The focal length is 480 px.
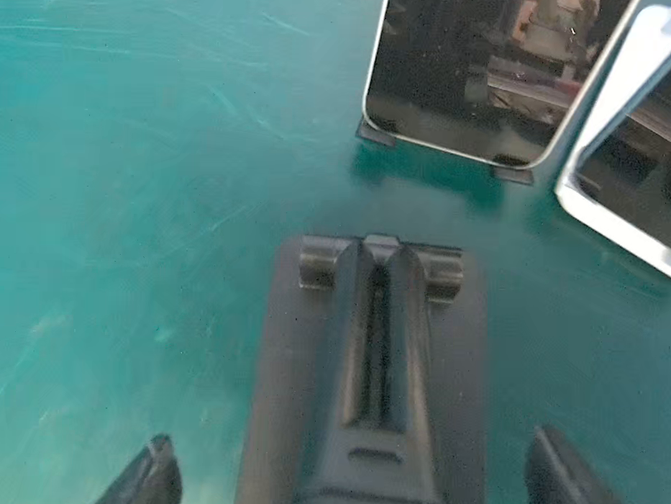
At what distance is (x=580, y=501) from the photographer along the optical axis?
0.08 meters

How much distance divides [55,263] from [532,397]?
0.19m

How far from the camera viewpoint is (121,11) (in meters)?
0.21

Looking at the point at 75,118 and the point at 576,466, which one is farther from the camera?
the point at 75,118

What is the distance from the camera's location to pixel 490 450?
7.20 inches

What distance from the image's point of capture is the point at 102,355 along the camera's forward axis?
184mm

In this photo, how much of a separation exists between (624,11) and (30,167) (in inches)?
8.66

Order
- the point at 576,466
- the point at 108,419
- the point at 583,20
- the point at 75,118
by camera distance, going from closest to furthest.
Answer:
1. the point at 576,466
2. the point at 583,20
3. the point at 108,419
4. the point at 75,118

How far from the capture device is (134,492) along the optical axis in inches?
3.11

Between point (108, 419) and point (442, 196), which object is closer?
point (108, 419)

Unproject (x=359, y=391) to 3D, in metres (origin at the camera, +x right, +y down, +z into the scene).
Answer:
(0.005, 0.026, 0.103)

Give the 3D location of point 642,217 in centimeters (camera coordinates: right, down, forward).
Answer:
(11.4, -1.3, 17.8)

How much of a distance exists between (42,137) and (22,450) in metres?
0.11

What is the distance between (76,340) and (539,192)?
0.19 m

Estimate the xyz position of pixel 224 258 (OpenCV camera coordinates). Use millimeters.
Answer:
(-43, 1, 193)

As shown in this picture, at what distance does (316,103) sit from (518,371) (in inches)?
5.10

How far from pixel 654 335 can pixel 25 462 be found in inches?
9.23

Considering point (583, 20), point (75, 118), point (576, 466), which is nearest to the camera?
point (576, 466)

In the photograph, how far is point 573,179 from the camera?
0.18 meters

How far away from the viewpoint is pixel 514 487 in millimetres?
90

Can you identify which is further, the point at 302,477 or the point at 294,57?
the point at 294,57

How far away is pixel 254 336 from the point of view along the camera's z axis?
0.19 metres

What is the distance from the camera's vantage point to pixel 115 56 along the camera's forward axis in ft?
0.68
